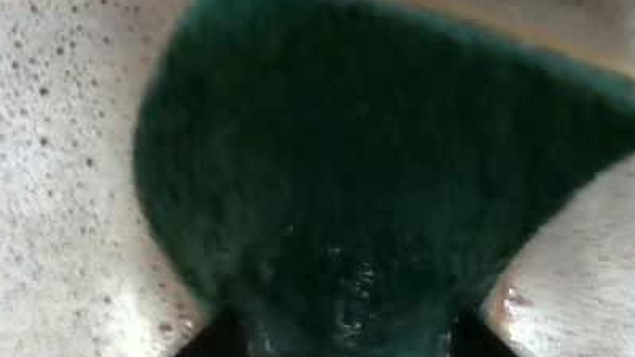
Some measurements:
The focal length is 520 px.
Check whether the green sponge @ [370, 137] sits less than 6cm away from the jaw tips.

yes

